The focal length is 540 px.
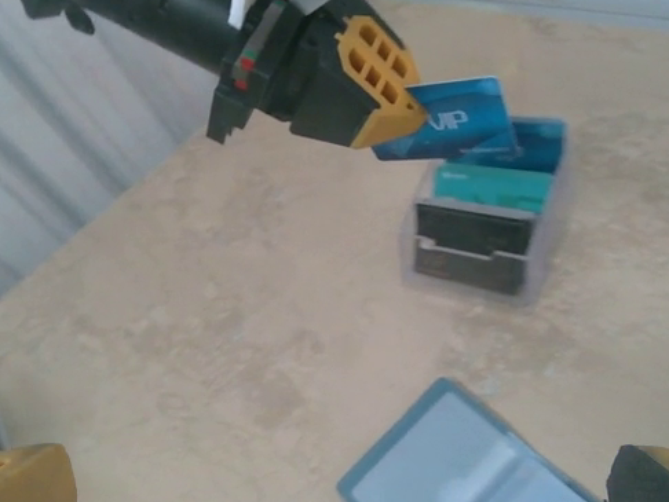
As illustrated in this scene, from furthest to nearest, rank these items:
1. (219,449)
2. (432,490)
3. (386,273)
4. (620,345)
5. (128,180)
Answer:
(128,180) > (386,273) > (219,449) > (620,345) > (432,490)

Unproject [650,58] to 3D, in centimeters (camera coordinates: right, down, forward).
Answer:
(29.8, -18.2, 51.4)

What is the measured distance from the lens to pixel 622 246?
0.396 m

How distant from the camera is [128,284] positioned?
22.93 inches

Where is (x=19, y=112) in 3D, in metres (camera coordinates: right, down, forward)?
(-0.379, -0.167, 0.659)

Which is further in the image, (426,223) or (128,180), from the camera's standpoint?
(128,180)

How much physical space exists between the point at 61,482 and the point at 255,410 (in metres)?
0.341

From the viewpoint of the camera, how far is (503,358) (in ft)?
1.225

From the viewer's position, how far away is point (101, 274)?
612mm

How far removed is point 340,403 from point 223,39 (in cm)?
26.0

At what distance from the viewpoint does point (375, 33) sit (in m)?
0.272

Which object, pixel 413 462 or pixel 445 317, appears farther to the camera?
pixel 445 317

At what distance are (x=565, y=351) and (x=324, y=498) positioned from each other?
0.623 ft

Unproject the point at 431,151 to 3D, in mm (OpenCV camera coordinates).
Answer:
(54, -55, 305)

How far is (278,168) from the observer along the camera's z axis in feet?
2.032

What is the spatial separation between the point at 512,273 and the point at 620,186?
13.4 cm

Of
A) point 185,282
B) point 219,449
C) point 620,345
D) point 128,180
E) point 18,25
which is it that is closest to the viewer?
point 620,345

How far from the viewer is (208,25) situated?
25.4 cm

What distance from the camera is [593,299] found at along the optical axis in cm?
37.7

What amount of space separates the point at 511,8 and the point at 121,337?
22.74 inches

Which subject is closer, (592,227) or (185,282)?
(592,227)

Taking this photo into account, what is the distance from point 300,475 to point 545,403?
0.565 ft

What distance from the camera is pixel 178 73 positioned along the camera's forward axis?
2.505 feet
